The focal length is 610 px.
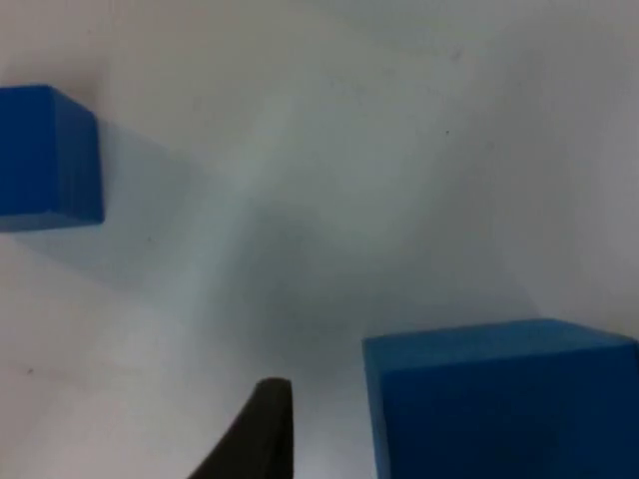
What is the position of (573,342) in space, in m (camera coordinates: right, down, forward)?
(0.052, 0.018, 0.126)

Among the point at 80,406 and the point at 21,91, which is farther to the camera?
the point at 80,406

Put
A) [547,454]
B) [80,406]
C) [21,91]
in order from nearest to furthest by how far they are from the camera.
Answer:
[547,454] → [21,91] → [80,406]

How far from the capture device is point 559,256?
16.7 cm

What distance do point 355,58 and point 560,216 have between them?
0.233ft

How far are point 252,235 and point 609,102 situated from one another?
105 mm

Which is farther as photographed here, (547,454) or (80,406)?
(80,406)

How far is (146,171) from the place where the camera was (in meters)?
0.17

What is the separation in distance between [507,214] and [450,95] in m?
0.04

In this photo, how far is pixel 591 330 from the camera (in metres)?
0.15

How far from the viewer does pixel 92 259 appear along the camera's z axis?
16.4 centimetres

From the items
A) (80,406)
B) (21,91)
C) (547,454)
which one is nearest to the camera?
(547,454)

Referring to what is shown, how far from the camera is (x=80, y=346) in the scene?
16.3 centimetres

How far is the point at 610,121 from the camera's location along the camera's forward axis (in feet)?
0.56

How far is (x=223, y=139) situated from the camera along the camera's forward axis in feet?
0.55

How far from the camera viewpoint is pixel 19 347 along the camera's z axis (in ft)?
0.53

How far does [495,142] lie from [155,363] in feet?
0.36

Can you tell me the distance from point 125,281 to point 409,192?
8.1 centimetres

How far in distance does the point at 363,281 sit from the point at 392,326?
0.01m

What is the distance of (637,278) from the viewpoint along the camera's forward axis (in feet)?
0.55

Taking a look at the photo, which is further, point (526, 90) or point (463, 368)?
point (526, 90)

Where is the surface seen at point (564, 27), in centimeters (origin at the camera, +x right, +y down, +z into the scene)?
(6.8, -6.4, 17.0)

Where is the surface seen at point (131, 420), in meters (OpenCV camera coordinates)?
(-0.050, 0.043, 0.162)
